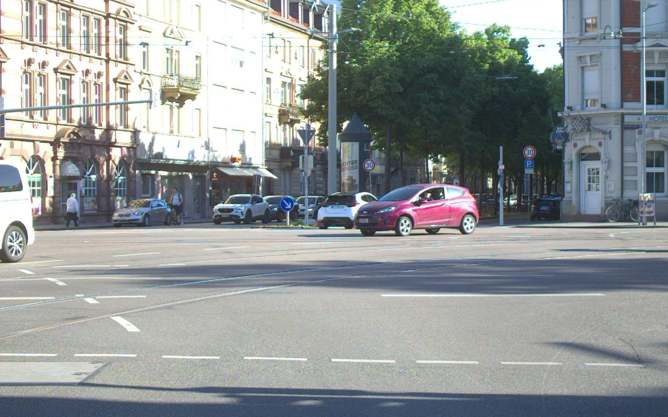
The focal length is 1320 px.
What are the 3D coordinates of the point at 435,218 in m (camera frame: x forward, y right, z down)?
(37.00, 2.86, 0.28)

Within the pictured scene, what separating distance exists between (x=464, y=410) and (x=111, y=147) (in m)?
65.4

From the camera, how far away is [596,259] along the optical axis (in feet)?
80.0

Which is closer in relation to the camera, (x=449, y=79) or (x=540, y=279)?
(x=540, y=279)

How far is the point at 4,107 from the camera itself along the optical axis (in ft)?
190

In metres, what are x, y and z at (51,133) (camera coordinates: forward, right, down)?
(66.11, -14.18, -3.76)

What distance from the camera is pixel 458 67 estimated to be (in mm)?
71038

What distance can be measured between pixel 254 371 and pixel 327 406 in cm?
156

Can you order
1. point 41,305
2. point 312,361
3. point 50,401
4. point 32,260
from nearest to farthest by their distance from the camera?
point 50,401 → point 312,361 → point 41,305 → point 32,260

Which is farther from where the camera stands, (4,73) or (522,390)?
(4,73)

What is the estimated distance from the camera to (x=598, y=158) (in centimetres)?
5910

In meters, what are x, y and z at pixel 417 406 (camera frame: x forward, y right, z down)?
(8.91, 0.56, 1.33)

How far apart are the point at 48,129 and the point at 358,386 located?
191ft

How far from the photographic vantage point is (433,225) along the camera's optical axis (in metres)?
37.0

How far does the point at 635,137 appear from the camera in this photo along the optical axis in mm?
57517

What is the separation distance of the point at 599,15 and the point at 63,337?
49.8m

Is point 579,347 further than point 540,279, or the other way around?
point 540,279

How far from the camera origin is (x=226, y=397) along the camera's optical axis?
8985mm

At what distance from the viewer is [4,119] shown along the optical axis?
2285 inches

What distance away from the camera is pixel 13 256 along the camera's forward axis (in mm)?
25487

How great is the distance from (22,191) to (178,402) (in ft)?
52.2

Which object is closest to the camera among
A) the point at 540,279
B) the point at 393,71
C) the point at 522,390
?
the point at 522,390

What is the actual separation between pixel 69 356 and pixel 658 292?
947 cm
